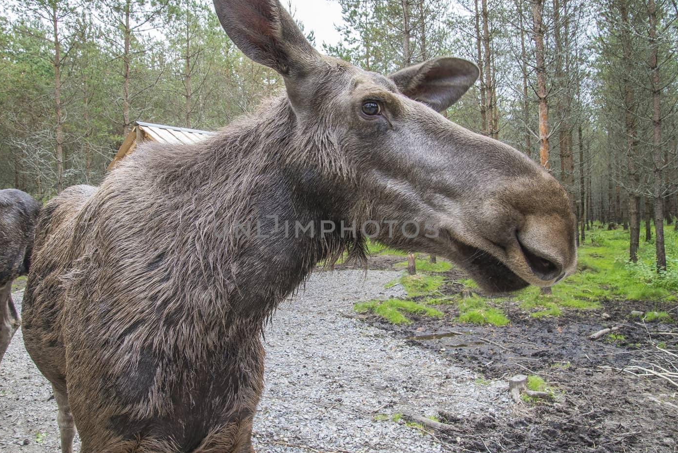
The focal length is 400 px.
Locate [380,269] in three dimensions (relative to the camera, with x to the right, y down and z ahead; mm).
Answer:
(1503, 1571, 14613)

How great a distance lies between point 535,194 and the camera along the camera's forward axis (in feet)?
4.31

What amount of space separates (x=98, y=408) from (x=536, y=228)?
174cm

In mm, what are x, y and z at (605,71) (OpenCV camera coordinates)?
(11722, -6818, 18171)

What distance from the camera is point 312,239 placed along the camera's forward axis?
5.39ft

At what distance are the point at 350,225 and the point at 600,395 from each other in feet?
15.4

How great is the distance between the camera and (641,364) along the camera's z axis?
5667 millimetres

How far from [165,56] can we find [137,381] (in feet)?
62.6

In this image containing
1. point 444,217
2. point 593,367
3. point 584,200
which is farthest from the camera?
point 584,200

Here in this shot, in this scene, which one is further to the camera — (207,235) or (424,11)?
(424,11)

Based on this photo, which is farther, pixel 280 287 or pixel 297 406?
pixel 297 406

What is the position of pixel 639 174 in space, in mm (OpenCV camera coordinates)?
(12409, -2141, 17118)

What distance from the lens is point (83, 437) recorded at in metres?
1.65

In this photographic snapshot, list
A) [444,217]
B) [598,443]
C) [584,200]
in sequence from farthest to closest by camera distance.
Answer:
1. [584,200]
2. [598,443]
3. [444,217]

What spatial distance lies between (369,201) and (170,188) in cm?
88

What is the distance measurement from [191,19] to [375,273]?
442 inches

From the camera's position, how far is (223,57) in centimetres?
1887

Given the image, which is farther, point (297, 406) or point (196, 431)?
point (297, 406)

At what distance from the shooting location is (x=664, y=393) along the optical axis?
15.7ft

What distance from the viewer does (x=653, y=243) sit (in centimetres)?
1804

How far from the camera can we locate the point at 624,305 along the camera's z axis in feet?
29.5

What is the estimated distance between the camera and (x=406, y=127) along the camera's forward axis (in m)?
1.61

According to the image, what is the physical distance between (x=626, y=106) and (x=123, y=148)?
616 inches
